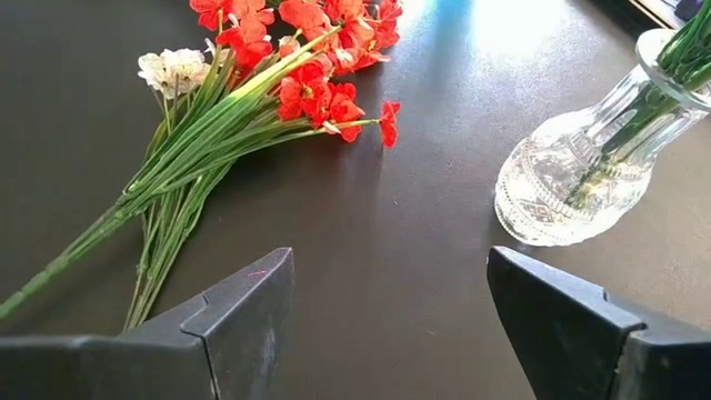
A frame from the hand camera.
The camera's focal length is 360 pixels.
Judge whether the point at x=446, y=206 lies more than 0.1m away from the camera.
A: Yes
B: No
A
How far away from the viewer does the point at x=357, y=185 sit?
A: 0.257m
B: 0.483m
A
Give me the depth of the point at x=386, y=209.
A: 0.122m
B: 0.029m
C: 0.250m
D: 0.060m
C
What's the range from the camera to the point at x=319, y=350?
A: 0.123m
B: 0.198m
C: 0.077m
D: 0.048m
B
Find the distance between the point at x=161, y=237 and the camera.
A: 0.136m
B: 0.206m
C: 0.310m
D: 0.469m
B
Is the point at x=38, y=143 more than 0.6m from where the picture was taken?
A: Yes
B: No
B
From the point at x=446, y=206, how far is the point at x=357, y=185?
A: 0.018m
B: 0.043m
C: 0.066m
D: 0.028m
C
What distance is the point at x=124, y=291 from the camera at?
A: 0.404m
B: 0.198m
B
